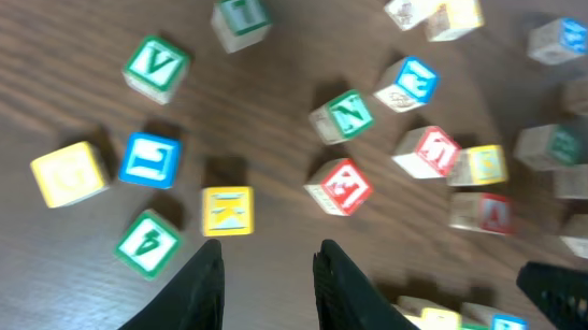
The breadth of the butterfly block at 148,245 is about 3.0 centimetres.
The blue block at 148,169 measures 3.1 centimetres across.
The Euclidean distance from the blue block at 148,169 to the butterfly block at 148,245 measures 4.5 centimetres.
